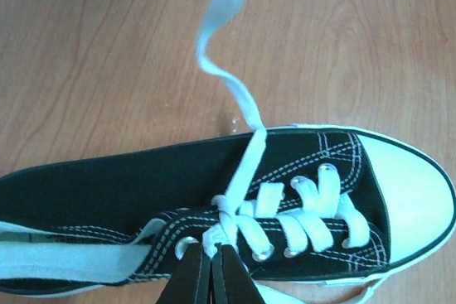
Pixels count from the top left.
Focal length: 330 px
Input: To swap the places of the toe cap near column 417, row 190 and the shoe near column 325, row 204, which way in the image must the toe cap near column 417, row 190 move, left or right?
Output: left
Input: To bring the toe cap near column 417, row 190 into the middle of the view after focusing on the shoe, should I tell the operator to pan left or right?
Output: right
